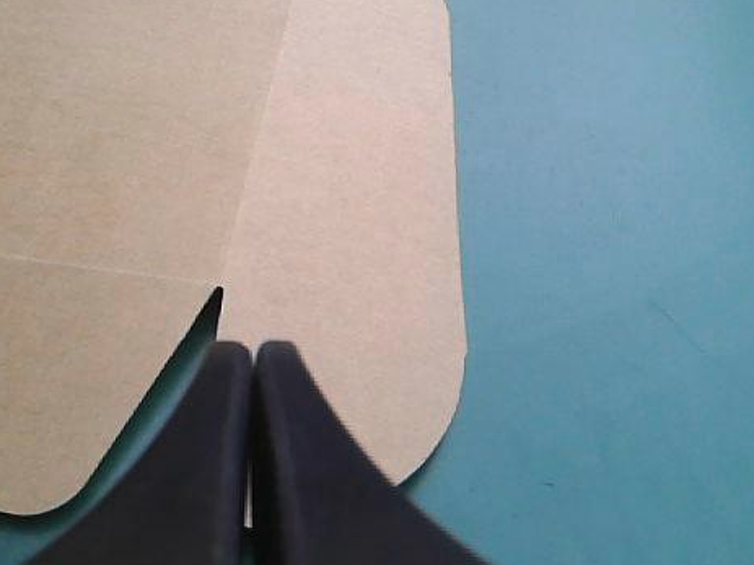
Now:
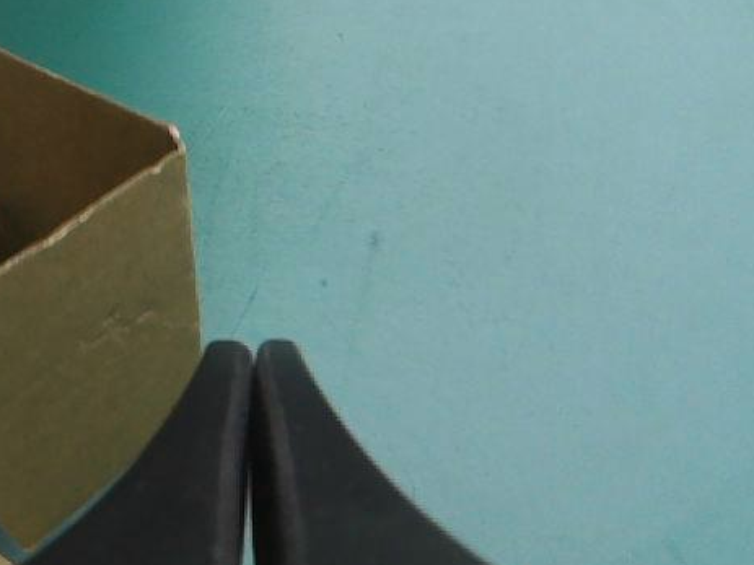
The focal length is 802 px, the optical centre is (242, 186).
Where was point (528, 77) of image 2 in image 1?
[474, 4]
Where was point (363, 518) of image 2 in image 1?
on the gripper
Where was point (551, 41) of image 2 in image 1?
out of view
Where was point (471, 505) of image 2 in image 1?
[460, 278]
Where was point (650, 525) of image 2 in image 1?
[635, 295]
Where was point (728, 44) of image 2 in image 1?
out of view
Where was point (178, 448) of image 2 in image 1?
on the gripper
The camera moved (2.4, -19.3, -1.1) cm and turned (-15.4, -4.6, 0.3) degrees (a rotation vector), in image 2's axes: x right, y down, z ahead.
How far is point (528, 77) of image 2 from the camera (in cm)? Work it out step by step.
Same point in image 1: (474, 4)
Lens distortion: small
Without the rotation = (474, 4) rotated by (15.4, 4.6, -0.3) degrees = (574, -255)
Parallax in y = -255 - 77 = -332 px
Pixels from centre = -255 - 186 = -441 px
Depth = (focal length * move down - pixels from centre * move ahead) / parallax = (802 * (-19.3) - (-441) * (-1.1)) / (-332) = (-15478.6 - 485.1) / (-332) = -15963.7 / (-332) = 48.1 cm
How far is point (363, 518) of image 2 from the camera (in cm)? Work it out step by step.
Same point in image 1: it moves with the camera, so can't triangulate
Estimated depth ~ 7.5 cm
